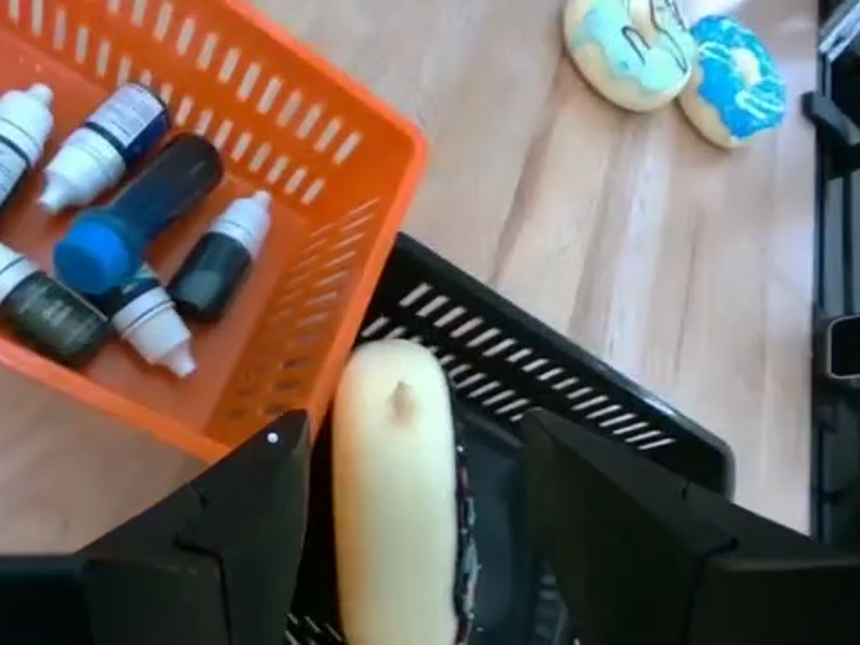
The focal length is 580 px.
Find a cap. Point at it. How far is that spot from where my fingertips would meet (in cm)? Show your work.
Where the fingertips would meet: pixel (413, 430), depth ≈ 11.0 cm
Cap: pixel (94, 258), depth ≈ 14.3 cm
Ahead = object depth - fingertip depth = 14.3 - 11.0 = 3.3 cm
Right of the fingertips ≈ -7.6 cm
Down from the fingertips ≈ -3.6 cm
Distance = sqrt(ahead^2 + right^2 + down^2) = sqrt(3.3^2 + (-7.6)^2 + (-3.6)^2) = 9.0 cm
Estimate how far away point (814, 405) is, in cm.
34.0
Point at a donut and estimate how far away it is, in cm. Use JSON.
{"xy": [631, 47], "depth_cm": 30.5}
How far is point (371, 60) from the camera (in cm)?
25.2
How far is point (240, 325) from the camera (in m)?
0.19
